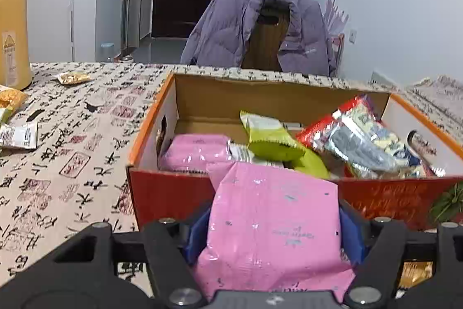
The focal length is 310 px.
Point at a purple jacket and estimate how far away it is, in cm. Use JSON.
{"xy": [226, 28], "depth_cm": 114.6}
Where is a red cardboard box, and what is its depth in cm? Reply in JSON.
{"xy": [167, 199], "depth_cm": 20.5}
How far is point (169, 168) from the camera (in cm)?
27.4
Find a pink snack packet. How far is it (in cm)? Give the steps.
Position in the image: (274, 227)
Endpoints: (207, 228), (341, 232)
Size in the image = √((341 - 207)² + (232 - 228)²) = 134 px
Real size ≈ 5.4 cm
Depth = focal length × real size / size in the image = 310 × 5.4 / 134 = 12.5 cm
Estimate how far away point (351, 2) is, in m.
1.95
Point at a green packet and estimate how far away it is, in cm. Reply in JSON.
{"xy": [270, 137], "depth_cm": 32.1}
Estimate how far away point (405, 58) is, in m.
1.35
